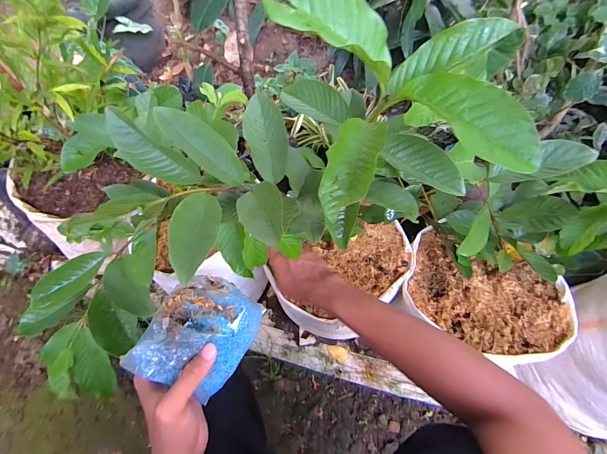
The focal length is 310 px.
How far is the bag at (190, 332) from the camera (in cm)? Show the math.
Opposite edges: (233, 284), (158, 384)
True span ≈ 13.2 cm
Apparent span = √((233 - 158)² + (384 - 284)²) = 125 px
Distance from the camera = focal length · true span / apparent span = 310 · 13.2 / 125 = 32.7 cm
